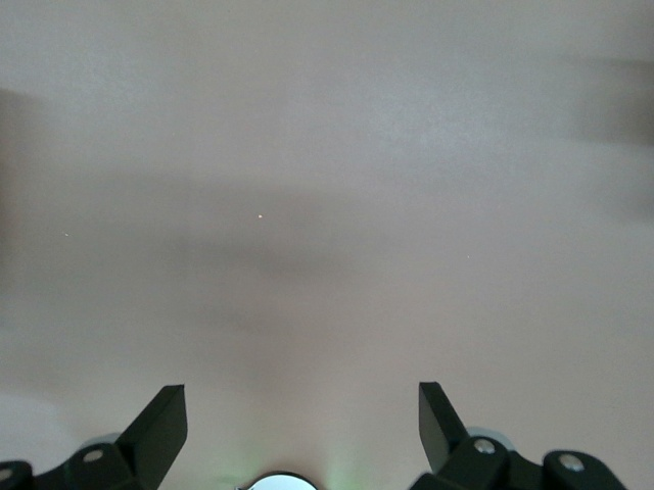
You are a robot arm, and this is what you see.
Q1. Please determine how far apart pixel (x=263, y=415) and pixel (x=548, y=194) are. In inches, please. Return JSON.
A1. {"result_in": 22.1}

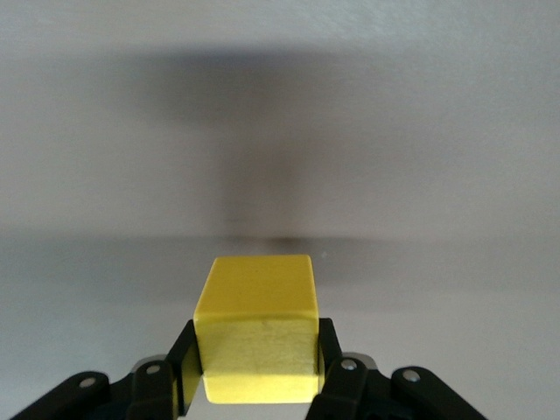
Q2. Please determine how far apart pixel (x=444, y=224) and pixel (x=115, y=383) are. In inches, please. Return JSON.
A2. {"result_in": 6.5}

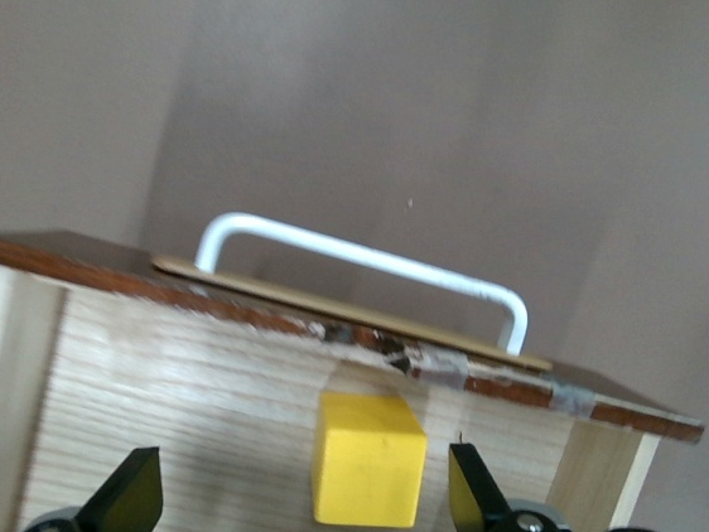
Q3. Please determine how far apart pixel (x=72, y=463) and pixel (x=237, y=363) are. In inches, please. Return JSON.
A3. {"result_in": 4.2}

